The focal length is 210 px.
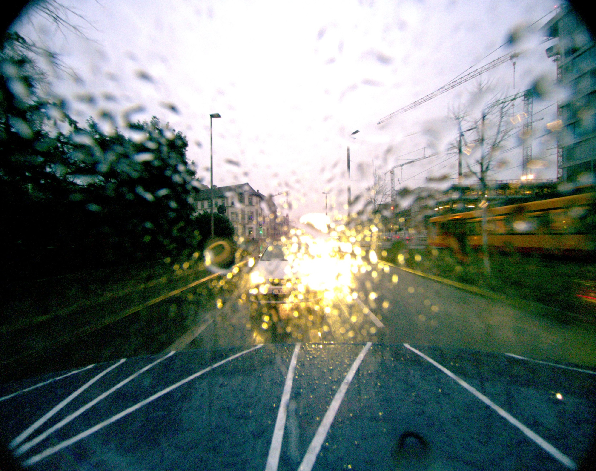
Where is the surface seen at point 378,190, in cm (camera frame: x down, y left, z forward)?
(-378, -646, 1696)

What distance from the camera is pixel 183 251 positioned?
469 inches

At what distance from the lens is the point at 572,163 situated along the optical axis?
30.4m

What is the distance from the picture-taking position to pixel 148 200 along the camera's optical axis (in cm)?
852

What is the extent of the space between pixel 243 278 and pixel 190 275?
7.27ft

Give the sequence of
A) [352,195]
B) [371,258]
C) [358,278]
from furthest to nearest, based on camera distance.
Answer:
[352,195] → [371,258] → [358,278]

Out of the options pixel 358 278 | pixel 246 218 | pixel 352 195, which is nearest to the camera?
pixel 358 278

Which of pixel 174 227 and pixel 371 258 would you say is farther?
pixel 371 258

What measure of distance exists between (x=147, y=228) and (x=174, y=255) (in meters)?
1.73

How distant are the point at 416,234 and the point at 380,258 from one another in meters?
60.4

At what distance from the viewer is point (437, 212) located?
225 feet

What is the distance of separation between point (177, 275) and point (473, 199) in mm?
81690

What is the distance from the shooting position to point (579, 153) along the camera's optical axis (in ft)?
97.8

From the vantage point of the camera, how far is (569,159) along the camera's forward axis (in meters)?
30.9

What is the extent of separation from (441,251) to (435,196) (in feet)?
240

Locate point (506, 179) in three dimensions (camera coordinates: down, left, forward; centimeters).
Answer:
(-1683, -6047, 6099)

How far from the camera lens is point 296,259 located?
6.69 metres

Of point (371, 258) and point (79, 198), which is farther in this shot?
point (371, 258)

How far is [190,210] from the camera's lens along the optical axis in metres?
11.2

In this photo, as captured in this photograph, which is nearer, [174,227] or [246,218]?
[174,227]

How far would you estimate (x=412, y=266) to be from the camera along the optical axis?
9629mm

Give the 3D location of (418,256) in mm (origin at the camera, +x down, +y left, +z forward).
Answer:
(1274, -8052, 14089)

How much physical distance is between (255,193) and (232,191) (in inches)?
301
